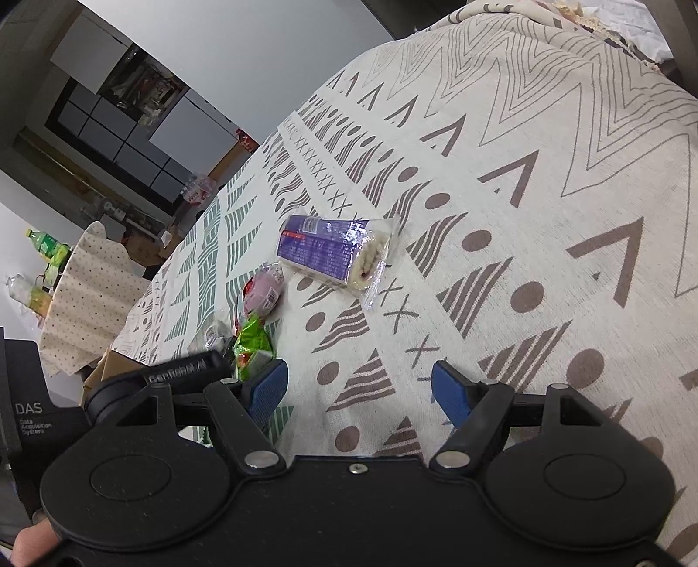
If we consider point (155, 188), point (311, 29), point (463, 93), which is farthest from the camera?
point (155, 188)

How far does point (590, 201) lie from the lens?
0.13 meters

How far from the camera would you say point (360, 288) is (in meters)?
0.21

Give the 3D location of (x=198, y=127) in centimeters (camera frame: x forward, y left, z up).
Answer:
(219.6, 129.5, 129.6)

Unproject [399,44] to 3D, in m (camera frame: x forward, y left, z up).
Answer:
(0.340, -0.055, 0.318)

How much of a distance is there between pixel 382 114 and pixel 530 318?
0.27 metres

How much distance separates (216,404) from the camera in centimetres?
7.7

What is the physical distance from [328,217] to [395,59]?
9.16 inches

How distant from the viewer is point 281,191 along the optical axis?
0.38 metres

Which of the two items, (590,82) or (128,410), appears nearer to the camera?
(128,410)

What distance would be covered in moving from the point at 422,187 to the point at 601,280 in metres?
0.14

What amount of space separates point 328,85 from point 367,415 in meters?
0.51

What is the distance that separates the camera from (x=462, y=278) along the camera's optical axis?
0.17 metres

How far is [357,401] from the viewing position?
176mm

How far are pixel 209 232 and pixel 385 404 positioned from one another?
477 mm

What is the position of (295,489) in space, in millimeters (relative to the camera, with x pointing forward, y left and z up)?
(49, 11, -36)

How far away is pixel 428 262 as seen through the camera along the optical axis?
7.42 inches

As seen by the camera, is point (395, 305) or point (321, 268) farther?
point (321, 268)

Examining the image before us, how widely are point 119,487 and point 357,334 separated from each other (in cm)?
16.8

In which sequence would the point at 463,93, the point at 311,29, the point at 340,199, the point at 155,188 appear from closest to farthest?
the point at 463,93 < the point at 340,199 < the point at 311,29 < the point at 155,188

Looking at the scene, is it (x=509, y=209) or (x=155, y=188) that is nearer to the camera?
(x=509, y=209)

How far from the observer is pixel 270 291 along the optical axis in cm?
26.6

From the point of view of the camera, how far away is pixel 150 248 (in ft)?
6.62
